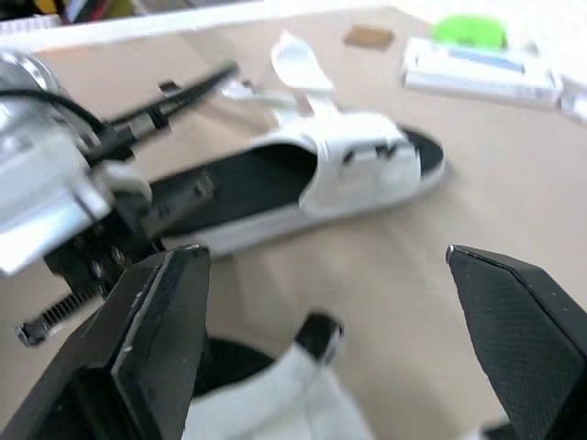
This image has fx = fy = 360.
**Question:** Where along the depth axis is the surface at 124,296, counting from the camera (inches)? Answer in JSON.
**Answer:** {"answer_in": 2.6}

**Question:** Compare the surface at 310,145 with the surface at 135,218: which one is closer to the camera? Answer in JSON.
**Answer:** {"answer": "surface at 135,218"}

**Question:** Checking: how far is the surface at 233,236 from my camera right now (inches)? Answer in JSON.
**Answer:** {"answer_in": 9.4}

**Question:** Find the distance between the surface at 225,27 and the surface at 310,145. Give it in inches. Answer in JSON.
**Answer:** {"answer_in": 18.1}

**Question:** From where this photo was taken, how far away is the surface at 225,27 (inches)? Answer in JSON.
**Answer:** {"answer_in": 23.0}

